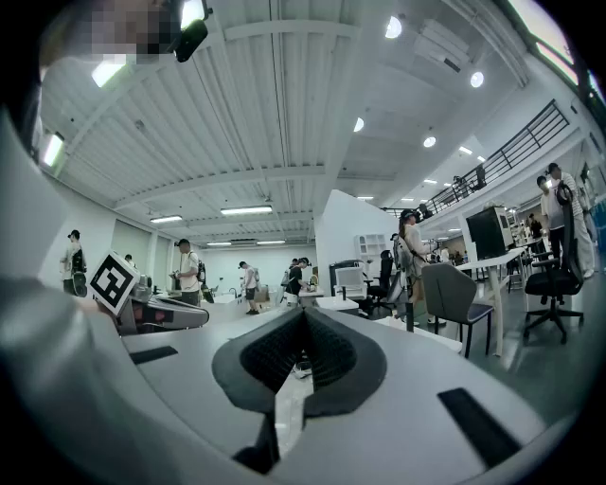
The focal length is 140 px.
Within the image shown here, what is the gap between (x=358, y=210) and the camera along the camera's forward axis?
15.409 feet

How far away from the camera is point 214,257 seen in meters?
5.067

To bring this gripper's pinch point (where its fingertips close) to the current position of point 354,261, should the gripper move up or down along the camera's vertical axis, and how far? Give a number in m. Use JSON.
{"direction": "down", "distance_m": 0.483}

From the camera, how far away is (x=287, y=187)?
2.949 meters

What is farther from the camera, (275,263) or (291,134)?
(275,263)

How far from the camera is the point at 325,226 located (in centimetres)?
396.8

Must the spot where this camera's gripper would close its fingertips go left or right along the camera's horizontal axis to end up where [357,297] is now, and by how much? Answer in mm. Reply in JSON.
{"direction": "right", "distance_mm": 887}

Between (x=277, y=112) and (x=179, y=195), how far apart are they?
2.885 m

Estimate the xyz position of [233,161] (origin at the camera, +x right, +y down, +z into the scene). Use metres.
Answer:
(-1.157, -1.250, 2.064)

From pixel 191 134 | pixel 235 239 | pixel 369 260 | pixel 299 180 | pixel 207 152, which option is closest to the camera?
pixel 191 134

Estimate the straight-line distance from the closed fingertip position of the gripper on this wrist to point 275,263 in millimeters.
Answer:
5302

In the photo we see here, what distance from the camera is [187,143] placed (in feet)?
4.920

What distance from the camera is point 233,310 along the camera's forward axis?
125.77 inches

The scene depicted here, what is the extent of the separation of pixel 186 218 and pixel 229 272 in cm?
245.9

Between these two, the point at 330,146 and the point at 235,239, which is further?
the point at 235,239

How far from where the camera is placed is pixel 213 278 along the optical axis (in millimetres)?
4885

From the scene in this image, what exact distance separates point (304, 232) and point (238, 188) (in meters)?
2.911

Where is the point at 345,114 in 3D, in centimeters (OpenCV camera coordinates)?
(44.1, -131.6, 122.1)

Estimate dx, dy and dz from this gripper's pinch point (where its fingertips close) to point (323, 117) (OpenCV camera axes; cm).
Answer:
(25.2, -154.6, 137.3)

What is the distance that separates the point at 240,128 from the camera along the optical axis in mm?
1509

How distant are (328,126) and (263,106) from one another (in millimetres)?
851

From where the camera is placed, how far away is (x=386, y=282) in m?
2.354

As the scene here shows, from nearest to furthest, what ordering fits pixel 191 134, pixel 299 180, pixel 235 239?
pixel 191 134 < pixel 299 180 < pixel 235 239

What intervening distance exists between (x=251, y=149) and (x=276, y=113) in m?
0.691

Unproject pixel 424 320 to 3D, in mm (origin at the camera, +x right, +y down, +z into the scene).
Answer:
(1726, 1190, 1514)

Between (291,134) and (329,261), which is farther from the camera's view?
(329,261)

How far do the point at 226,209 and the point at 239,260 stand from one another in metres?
2.705
